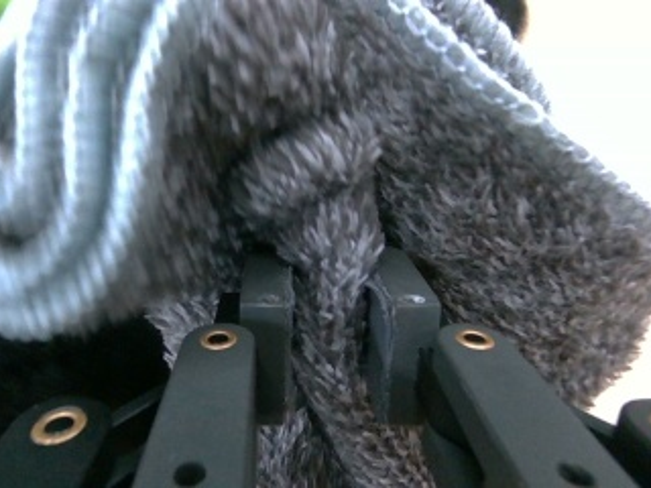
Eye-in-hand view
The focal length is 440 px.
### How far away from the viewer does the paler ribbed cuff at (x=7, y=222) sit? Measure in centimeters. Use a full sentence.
Relative to the camera, the paler ribbed cuff at (x=7, y=222) sits at a depth of 8.9 cm.

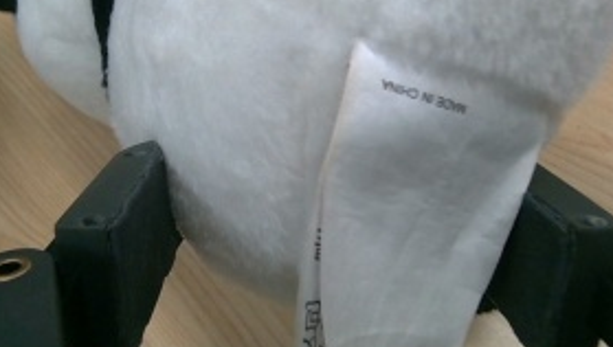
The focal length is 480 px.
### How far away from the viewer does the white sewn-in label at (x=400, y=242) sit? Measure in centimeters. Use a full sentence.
Relative to the camera, the white sewn-in label at (x=400, y=242) sits at a depth of 7.4 cm.

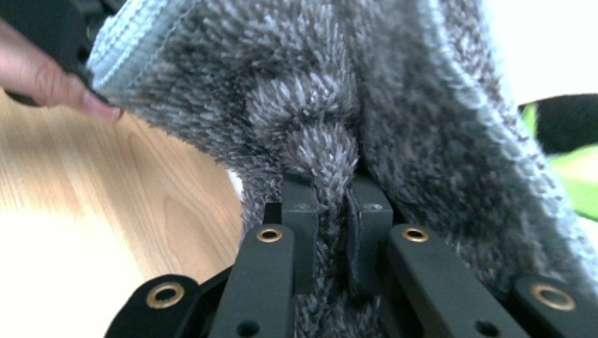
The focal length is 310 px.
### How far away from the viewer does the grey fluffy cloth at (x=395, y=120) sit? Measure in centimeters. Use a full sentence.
Relative to the camera, the grey fluffy cloth at (x=395, y=120) sits at a depth of 8.3 cm.

